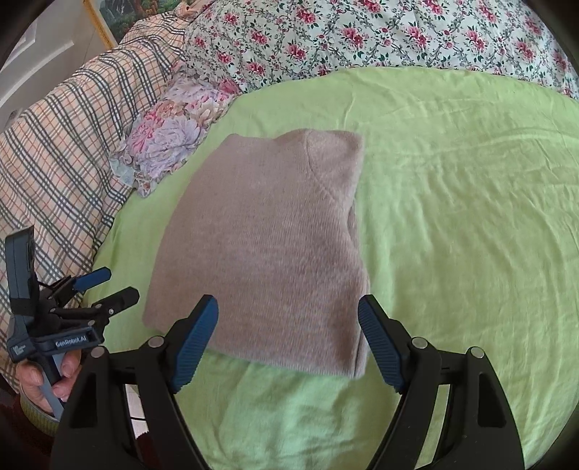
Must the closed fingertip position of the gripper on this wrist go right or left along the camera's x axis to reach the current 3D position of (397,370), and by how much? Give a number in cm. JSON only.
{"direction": "right", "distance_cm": 3.8}

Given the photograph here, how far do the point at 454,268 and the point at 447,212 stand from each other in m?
0.07

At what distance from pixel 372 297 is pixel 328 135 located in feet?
0.76

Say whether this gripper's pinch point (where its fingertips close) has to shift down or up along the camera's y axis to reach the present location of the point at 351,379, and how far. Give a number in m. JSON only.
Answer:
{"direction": "down", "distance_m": 0.066}

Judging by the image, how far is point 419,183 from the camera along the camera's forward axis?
22.7 centimetres

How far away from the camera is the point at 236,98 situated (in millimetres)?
567

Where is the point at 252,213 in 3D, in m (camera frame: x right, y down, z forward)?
(-0.033, -0.026, 0.209)

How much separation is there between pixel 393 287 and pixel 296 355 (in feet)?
0.33

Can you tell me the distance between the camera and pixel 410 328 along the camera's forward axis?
143mm

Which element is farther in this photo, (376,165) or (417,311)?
(376,165)

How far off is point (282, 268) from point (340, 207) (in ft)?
0.23

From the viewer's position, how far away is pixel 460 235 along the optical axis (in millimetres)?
166

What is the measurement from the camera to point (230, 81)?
0.54 m

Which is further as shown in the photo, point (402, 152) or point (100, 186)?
point (100, 186)

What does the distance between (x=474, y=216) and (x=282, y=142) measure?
24.9 centimetres

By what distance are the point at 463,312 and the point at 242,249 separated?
192mm

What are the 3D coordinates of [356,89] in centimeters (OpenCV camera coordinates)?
(14.2, -30.8, 36.4)

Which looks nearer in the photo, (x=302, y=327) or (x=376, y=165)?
(x=302, y=327)

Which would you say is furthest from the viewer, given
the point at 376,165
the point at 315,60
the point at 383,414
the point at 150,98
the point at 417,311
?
the point at 150,98

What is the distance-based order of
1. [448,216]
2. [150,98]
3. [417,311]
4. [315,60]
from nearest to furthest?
[417,311] → [448,216] → [315,60] → [150,98]

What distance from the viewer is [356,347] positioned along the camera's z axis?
0.440ft

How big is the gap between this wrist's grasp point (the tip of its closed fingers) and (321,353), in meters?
0.05

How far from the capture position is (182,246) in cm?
23.1

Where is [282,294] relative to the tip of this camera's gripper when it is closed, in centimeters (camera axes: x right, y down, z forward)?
(-0.5, 0.5, 3.9)

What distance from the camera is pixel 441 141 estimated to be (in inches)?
9.63

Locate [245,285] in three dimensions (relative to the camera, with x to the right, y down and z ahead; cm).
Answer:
(-3.5, 3.7, 18.0)

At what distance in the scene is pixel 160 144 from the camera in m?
0.51
